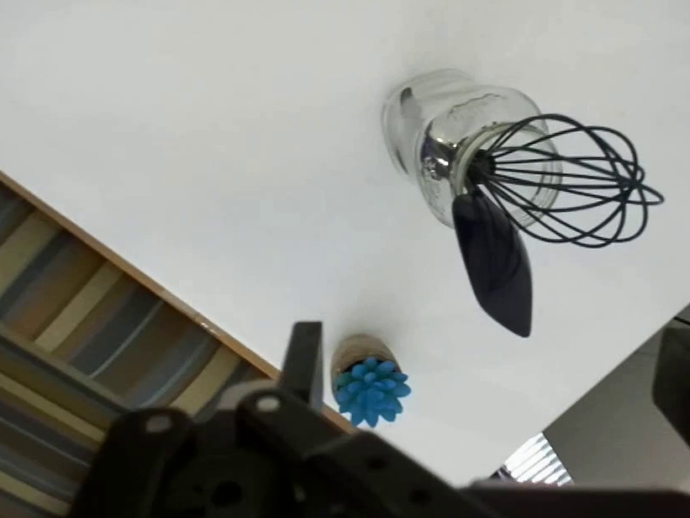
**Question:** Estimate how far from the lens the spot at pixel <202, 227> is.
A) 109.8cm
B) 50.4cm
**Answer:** B

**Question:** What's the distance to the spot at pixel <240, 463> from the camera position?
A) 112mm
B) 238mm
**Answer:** A

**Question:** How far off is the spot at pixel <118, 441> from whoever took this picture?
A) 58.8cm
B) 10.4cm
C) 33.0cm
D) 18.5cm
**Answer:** B

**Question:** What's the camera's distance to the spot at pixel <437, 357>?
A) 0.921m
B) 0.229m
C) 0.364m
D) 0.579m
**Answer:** D

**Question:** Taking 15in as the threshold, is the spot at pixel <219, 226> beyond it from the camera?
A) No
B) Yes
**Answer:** B

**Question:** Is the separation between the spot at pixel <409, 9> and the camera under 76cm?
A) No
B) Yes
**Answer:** B

